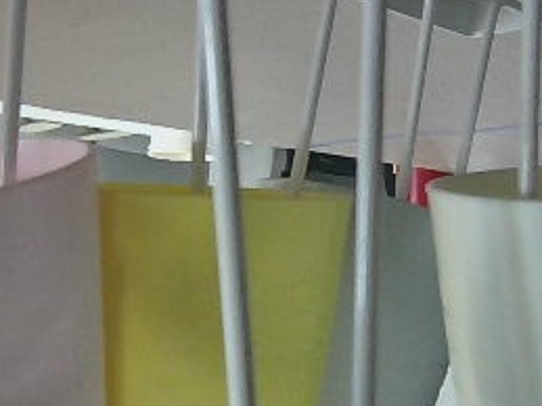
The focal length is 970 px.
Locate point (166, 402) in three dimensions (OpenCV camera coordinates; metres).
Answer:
(-0.024, 0.046, 0.226)

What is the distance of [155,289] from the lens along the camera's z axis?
22.2cm

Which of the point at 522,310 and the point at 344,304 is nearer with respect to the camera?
the point at 522,310

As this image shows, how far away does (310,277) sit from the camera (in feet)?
0.78

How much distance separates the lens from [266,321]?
0.23 m

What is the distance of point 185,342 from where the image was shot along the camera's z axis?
223 mm

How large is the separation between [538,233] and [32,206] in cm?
9.0

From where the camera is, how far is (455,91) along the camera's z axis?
506mm

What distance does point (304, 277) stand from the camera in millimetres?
237

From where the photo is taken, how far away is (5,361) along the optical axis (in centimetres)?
17.9

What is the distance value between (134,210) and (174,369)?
38mm

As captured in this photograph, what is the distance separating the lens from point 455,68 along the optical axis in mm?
446

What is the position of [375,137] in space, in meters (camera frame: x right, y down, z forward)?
(0.017, -0.010, 0.154)

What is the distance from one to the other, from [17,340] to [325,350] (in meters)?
0.09

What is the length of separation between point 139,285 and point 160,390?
0.03m

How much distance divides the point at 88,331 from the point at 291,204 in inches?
2.28

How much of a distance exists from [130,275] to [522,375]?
3.74 inches

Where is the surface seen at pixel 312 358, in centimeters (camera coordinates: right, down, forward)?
(1.1, 3.9, 24.3)

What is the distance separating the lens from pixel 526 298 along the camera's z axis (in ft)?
0.53
